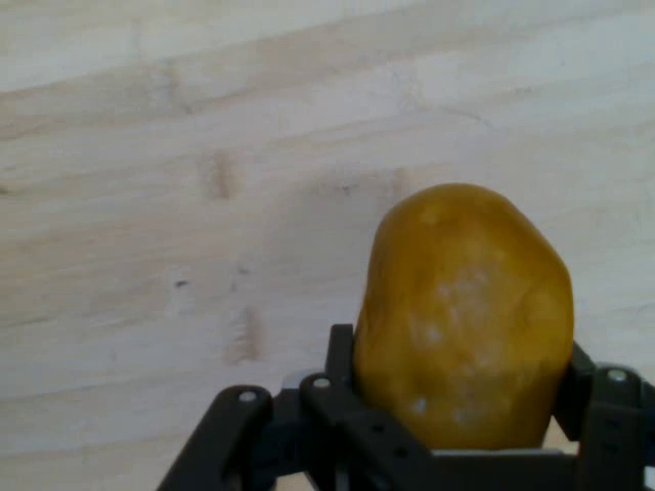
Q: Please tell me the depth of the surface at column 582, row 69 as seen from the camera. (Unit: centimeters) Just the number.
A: 26.1
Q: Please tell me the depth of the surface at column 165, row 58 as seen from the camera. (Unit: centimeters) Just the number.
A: 28.8
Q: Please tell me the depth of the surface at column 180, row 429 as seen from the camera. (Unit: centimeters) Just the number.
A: 25.8
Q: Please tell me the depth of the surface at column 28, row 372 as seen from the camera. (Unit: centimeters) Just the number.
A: 27.1
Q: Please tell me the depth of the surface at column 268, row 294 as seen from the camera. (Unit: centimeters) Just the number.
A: 26.3
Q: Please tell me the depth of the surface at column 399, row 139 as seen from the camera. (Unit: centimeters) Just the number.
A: 26.6
